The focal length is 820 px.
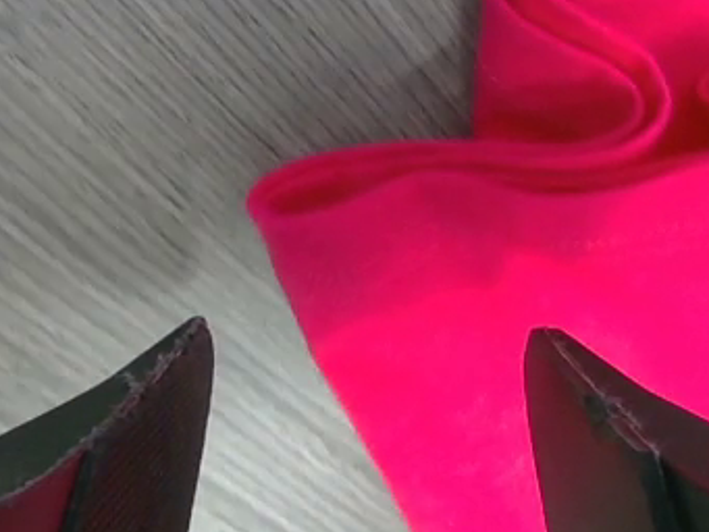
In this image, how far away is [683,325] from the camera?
0.184 metres

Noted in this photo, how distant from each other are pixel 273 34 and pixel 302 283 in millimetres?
49

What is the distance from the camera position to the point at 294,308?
0.549 ft

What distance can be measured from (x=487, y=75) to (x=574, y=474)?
3.04 inches

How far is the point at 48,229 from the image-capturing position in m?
0.153

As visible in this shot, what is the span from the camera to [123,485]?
0.099 metres

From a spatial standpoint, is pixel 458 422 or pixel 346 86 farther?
pixel 458 422

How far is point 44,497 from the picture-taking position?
78 millimetres

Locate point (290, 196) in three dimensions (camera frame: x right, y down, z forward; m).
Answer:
(-0.012, -0.013, 0.157)

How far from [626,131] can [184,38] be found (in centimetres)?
8.5

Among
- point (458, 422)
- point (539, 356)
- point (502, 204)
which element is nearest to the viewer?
point (539, 356)

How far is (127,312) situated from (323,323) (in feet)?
0.127

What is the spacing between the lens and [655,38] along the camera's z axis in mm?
161

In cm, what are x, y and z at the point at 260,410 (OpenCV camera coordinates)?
(-2.0, 3.1, 18.0)

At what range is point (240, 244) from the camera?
0.162 meters

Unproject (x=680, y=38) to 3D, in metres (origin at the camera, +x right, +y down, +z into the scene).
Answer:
(0.067, -0.047, 0.163)

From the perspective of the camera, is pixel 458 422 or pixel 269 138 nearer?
pixel 269 138

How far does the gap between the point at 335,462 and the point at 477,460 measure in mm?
33

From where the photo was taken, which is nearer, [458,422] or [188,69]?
[188,69]

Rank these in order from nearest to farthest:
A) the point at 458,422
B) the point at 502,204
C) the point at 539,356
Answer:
1. the point at 539,356
2. the point at 502,204
3. the point at 458,422

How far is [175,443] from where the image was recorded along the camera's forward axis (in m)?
0.124

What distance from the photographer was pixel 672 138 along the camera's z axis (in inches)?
6.53
